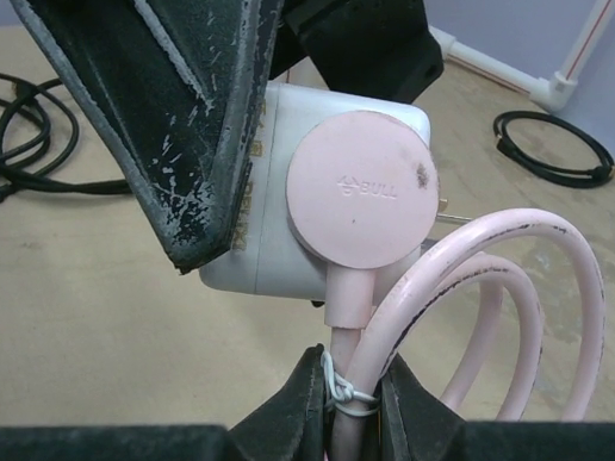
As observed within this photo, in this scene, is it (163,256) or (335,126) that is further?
(163,256)

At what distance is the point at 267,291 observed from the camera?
0.426 ft

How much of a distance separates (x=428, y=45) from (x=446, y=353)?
226 mm

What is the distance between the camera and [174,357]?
335mm

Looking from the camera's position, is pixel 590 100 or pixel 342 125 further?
pixel 590 100

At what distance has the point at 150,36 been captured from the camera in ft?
0.40

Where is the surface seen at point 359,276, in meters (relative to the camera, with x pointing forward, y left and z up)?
(0.117, -0.012, -0.011)

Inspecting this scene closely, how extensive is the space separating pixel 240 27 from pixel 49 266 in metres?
0.32

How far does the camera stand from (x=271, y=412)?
89mm

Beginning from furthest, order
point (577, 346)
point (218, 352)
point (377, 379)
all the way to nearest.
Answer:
point (577, 346) > point (218, 352) > point (377, 379)

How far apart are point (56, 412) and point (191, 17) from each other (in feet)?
0.86

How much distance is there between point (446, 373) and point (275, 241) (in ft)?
0.87

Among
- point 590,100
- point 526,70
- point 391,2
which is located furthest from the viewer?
point 526,70

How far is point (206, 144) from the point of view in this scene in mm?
113

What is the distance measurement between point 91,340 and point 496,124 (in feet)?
1.62

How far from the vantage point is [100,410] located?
0.998ft

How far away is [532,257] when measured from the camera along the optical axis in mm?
449

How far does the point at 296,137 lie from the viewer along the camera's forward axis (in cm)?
12.6

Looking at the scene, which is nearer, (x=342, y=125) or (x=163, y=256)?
(x=342, y=125)

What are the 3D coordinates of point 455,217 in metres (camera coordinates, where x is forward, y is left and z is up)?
(0.475, -0.139, 0.012)

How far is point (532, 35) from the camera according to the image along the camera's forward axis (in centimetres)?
69.2

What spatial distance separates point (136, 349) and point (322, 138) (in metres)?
0.26

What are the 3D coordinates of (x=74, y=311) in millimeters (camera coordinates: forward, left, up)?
(351, 151, -53)
